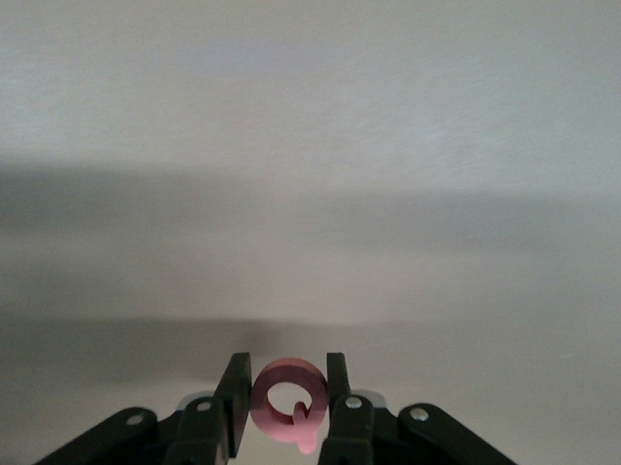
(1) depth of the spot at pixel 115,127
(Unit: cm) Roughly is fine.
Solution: 17 cm
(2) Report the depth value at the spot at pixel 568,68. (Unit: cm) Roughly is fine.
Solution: 20 cm
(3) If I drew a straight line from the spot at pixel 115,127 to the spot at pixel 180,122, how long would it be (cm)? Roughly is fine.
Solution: 3 cm
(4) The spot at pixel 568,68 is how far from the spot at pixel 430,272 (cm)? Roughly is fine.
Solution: 13 cm
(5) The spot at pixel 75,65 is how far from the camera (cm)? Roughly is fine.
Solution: 17 cm
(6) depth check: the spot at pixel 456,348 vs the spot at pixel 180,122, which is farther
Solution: the spot at pixel 456,348
